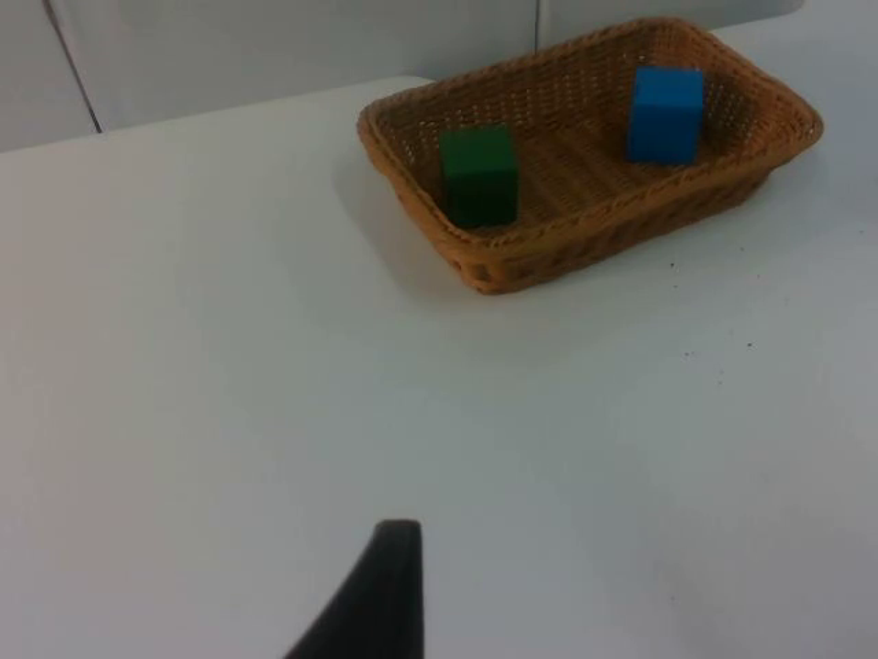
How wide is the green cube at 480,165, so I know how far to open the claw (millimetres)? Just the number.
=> 50
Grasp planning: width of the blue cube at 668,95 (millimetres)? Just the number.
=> 50
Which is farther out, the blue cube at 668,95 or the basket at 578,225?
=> blue cube
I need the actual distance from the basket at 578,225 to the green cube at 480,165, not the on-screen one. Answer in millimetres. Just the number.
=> 89
